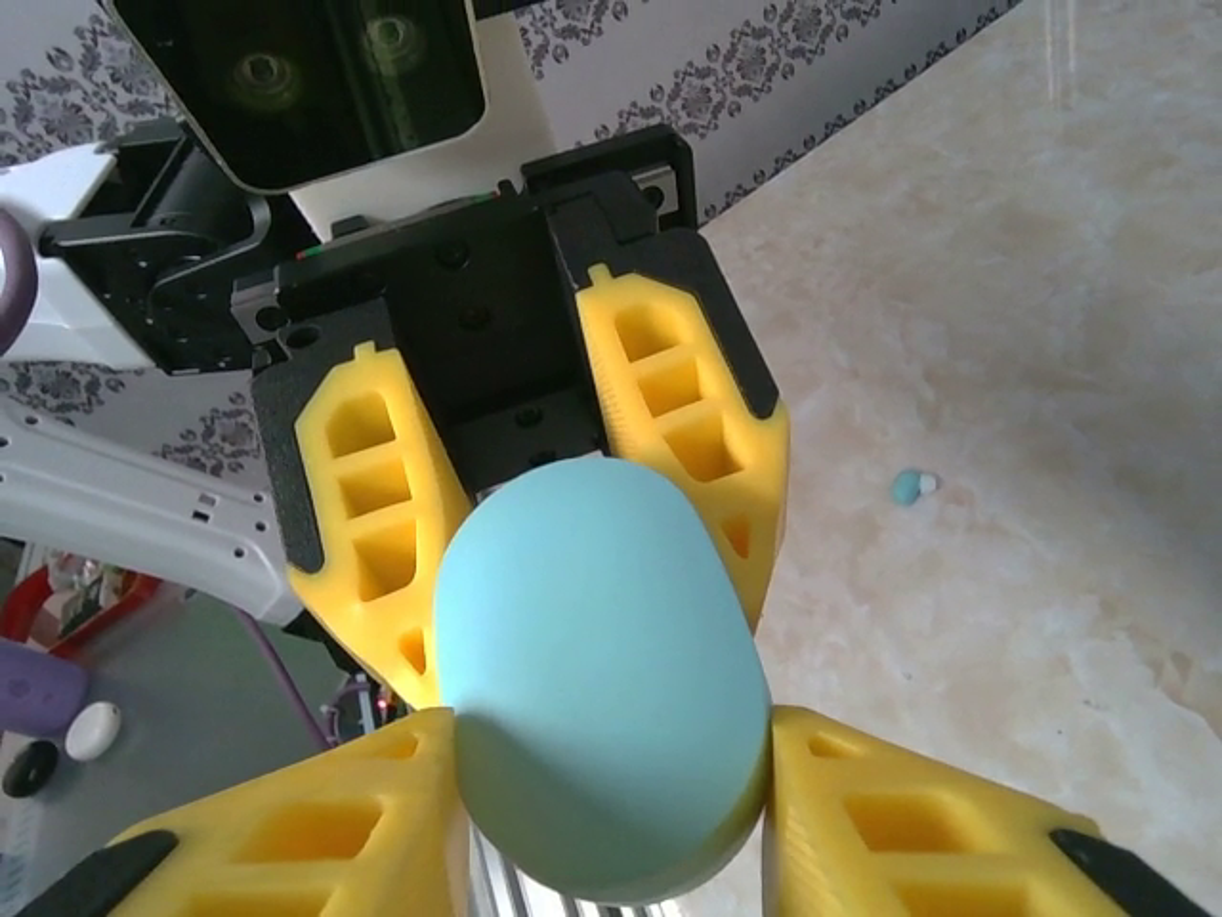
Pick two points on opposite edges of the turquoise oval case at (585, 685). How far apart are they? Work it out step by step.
True span ~ 3.6 cm
Endpoints: (458, 712), (755, 651)
Span in pixels = sqrt((755 - 458)**2 + (712 - 651)**2) = 303 px
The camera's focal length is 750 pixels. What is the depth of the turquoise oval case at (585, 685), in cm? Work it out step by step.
Depth = focal length * true span / span in pixels = 750 * 3.6 / 303 = 8.9 cm
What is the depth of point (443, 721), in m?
0.09
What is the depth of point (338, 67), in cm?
10.3
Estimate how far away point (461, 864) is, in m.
0.08
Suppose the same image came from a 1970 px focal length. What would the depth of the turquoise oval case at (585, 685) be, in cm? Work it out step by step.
Depth = focal length * true span / span in pixels = 1970 * 3.6 / 303 = 23.4 cm
